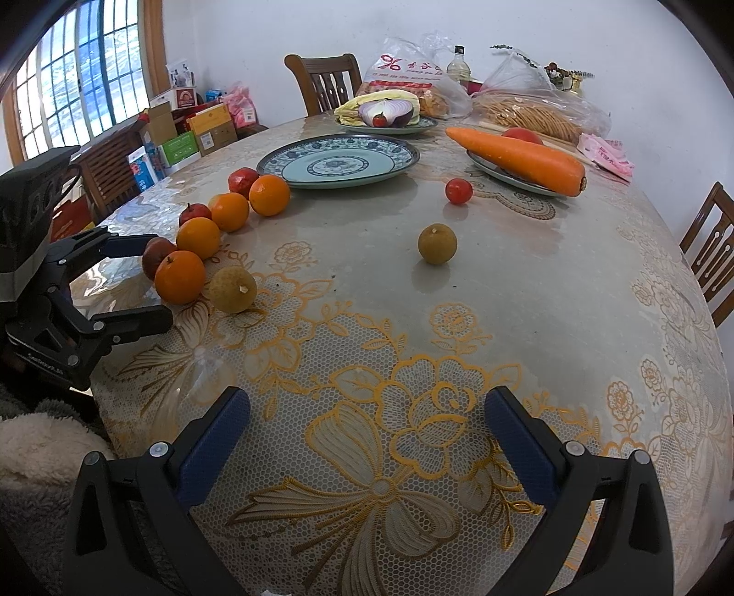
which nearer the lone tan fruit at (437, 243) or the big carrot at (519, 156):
The lone tan fruit
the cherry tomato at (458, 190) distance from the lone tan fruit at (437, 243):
9.0 cm
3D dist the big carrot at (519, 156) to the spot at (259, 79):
179.0 cm
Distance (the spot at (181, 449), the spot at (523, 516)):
12.6 cm
